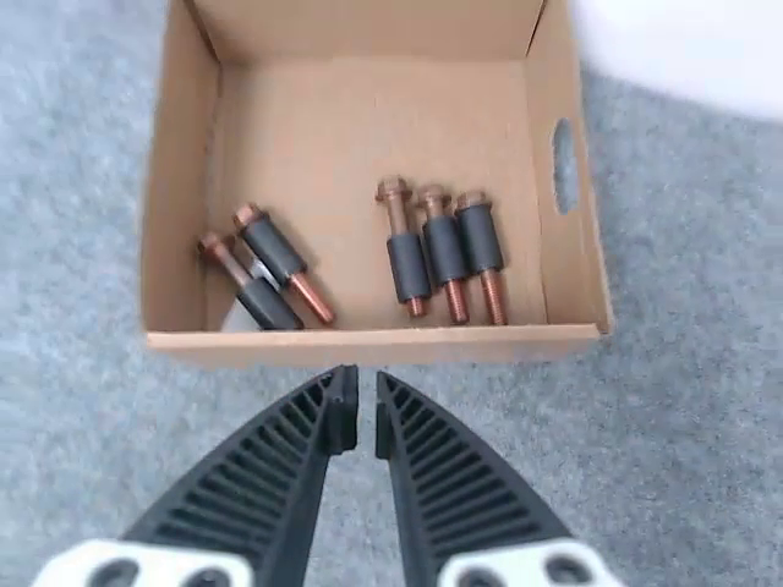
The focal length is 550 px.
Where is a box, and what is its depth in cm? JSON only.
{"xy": [295, 100], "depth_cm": 32.3}
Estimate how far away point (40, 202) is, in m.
0.31
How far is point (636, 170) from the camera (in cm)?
31.9
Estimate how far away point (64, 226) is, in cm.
30.2
